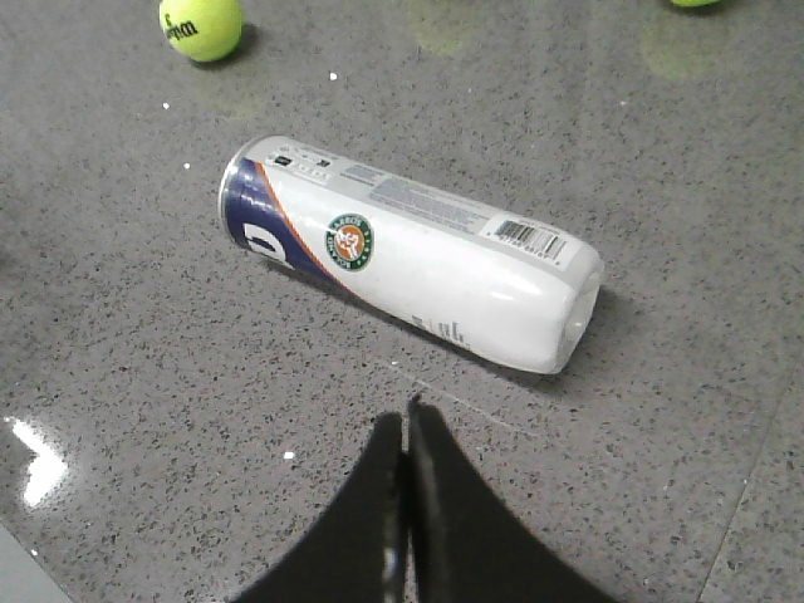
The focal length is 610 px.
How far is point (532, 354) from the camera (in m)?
0.264
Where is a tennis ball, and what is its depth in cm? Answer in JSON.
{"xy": [202, 28], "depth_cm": 49.4}
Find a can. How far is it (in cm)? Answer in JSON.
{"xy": [495, 282], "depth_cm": 26.9}
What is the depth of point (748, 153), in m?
0.375
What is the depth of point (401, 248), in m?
0.290
